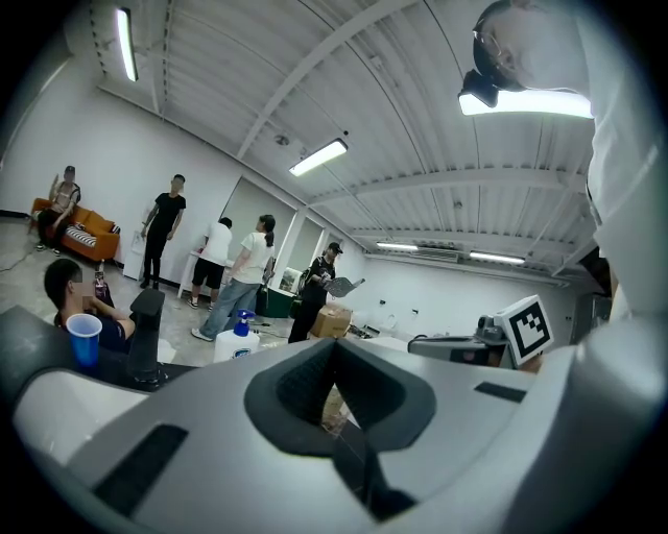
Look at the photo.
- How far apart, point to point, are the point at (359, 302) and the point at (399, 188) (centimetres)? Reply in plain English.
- I'd say 381 cm.
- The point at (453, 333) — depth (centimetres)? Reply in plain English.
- About 317 cm from the camera.
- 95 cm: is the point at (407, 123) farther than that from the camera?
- Yes
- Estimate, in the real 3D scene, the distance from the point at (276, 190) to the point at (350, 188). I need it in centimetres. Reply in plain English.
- I'd say 173 cm.
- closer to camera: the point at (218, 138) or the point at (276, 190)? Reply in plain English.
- the point at (218, 138)
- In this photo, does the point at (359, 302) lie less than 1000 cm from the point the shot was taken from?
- Yes
